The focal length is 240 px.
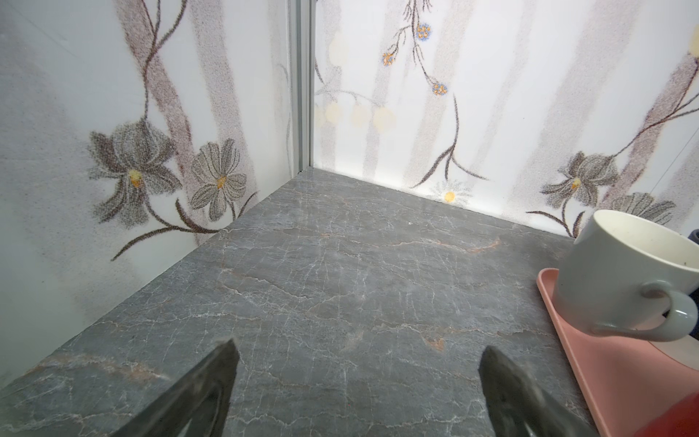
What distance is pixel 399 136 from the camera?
0.467 meters

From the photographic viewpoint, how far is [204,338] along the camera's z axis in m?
0.206

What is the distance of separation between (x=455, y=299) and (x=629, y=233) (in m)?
0.172

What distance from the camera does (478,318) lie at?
252 mm

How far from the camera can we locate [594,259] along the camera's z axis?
0.712 feet

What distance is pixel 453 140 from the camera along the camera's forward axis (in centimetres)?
44.1

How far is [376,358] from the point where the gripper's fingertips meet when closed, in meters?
0.133

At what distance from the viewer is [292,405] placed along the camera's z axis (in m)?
0.176

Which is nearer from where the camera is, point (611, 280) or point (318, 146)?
point (611, 280)

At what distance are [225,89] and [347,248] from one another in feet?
0.847

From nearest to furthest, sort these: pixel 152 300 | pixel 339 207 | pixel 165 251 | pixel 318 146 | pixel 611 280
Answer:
pixel 611 280, pixel 152 300, pixel 165 251, pixel 339 207, pixel 318 146

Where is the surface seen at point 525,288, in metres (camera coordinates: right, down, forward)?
(0.202, 0.082, 0.293)

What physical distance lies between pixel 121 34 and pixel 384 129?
364 mm

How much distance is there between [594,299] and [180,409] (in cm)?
30.8

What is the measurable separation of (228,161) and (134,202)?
132mm

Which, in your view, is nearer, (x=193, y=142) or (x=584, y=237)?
(x=584, y=237)

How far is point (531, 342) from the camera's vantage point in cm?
23.5

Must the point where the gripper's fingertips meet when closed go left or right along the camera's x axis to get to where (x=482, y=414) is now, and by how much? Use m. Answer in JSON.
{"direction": "right", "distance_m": 0.095}

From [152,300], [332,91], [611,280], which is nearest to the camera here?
[611,280]

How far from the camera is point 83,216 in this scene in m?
0.218

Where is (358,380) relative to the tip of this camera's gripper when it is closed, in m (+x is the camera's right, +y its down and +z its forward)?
(0.001, 0.071, 0.100)

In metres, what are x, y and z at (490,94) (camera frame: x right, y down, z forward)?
(0.214, -0.184, 0.395)

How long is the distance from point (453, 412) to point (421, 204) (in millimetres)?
300

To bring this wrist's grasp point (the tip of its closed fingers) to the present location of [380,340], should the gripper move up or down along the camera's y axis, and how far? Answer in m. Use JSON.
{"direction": "down", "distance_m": 0.055}

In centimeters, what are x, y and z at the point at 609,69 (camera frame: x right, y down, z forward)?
(35.3, -19.2, 34.0)

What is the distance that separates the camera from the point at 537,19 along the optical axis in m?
0.341

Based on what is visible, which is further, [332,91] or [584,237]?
[332,91]
